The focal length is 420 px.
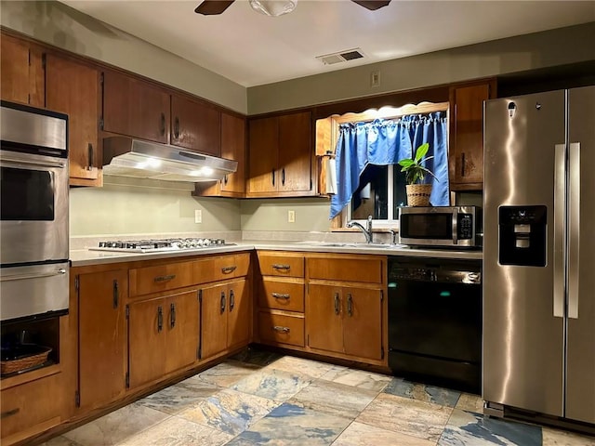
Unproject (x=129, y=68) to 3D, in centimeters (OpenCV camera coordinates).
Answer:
(-114, -105, 284)

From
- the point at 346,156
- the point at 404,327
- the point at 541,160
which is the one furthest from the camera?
the point at 346,156

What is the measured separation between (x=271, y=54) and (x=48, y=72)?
59.9 inches

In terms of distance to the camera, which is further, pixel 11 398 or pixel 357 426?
pixel 357 426

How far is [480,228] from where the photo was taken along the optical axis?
10.1 feet

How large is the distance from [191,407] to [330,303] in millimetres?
1215

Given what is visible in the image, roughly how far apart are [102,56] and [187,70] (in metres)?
0.76

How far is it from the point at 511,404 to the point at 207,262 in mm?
2080

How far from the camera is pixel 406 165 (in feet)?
10.4

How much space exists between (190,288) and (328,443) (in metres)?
1.34

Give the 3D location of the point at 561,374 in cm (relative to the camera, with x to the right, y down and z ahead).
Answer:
(139, 80, 221)

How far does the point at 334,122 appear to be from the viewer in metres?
3.78

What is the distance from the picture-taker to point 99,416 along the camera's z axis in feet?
7.65

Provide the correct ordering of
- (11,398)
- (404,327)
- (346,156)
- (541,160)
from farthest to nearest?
1. (346,156)
2. (404,327)
3. (541,160)
4. (11,398)

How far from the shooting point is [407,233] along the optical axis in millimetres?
3010

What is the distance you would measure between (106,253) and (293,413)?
1465mm

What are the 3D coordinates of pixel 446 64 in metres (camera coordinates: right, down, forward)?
(1.10, -1.17, 3.09)

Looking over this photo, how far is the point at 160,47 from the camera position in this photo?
306 cm

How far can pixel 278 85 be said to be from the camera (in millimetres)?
3850

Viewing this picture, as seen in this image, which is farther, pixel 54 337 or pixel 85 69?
pixel 85 69

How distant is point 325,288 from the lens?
318 cm

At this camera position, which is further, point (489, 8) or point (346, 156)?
point (346, 156)

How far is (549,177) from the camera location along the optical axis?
2213 mm
